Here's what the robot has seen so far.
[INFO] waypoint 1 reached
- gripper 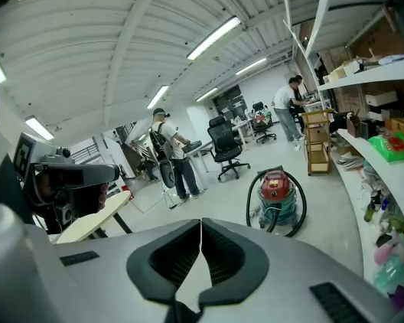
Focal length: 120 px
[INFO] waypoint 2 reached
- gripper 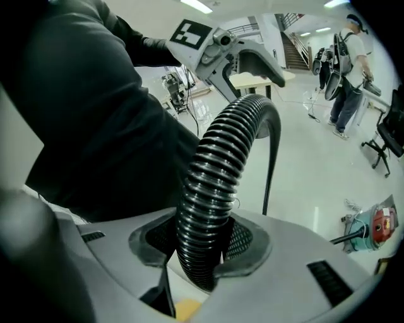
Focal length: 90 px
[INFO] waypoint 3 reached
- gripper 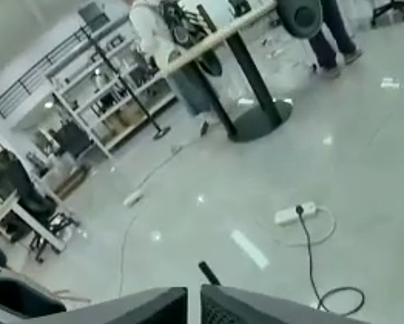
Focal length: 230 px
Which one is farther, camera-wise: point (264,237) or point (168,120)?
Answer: Point (168,120).
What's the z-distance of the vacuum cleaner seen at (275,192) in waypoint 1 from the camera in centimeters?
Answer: Approximately 78 centimetres.
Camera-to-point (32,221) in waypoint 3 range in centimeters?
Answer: Approximately 197 centimetres.
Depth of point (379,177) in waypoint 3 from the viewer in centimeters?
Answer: Approximately 87 centimetres.
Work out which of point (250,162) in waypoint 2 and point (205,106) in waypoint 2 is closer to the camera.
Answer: Point (250,162) in waypoint 2.
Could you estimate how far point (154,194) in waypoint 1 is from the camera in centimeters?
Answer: Approximately 304 centimetres.
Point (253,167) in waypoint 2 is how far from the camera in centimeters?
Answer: Approximately 97 centimetres.
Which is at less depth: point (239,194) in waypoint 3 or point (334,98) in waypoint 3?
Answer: Point (239,194) in waypoint 3.
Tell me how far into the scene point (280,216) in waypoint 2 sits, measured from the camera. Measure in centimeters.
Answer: Approximately 59 centimetres.
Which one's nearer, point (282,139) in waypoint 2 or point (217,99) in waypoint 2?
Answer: Point (282,139) in waypoint 2.
